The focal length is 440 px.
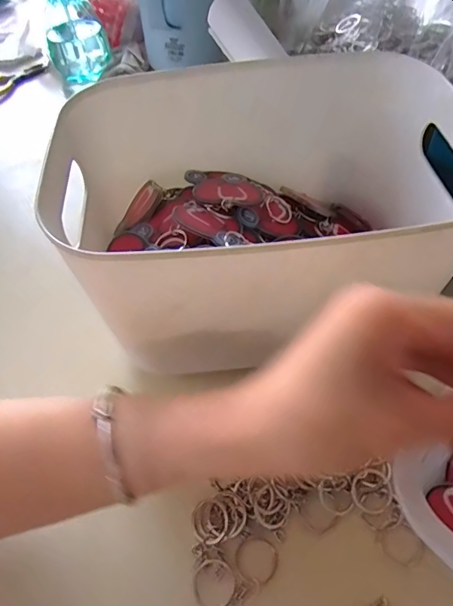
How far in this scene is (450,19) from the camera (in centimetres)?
38.9

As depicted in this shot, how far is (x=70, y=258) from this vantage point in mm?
221

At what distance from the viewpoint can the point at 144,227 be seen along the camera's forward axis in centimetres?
32.0

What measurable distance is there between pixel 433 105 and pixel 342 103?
70mm

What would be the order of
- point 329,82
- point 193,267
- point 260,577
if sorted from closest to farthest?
1. point 193,267
2. point 260,577
3. point 329,82

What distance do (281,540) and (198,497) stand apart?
2.16 inches

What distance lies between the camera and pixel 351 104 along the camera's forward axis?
0.339m

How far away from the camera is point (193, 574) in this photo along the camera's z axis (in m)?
0.264

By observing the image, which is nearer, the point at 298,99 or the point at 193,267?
the point at 193,267

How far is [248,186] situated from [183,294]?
142mm

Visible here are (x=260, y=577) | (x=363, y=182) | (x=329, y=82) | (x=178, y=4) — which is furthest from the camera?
(x=178, y=4)

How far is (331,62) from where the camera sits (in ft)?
1.059

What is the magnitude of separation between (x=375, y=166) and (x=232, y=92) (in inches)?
5.13

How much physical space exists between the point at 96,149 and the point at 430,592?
1.121ft

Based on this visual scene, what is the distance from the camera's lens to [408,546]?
0.866 ft

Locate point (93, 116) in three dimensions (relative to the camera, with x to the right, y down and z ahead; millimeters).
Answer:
(-92, -129, 300)

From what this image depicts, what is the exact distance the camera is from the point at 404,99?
0.316m

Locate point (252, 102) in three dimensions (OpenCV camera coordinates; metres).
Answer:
(0.021, -0.160, 0.349)

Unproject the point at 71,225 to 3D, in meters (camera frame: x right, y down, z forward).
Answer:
(-0.095, -0.047, 0.269)

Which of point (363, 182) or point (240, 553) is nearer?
point (240, 553)

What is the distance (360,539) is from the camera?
26.9 cm

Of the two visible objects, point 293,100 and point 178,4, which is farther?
point 178,4
